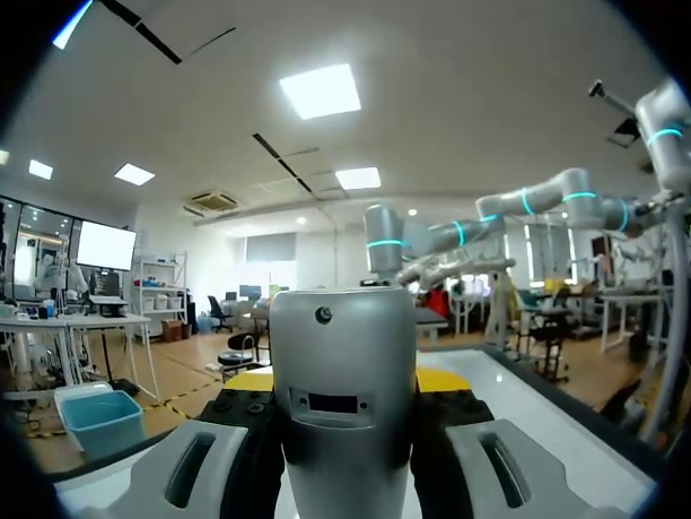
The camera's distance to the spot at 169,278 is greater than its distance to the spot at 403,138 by 5.3 feet.
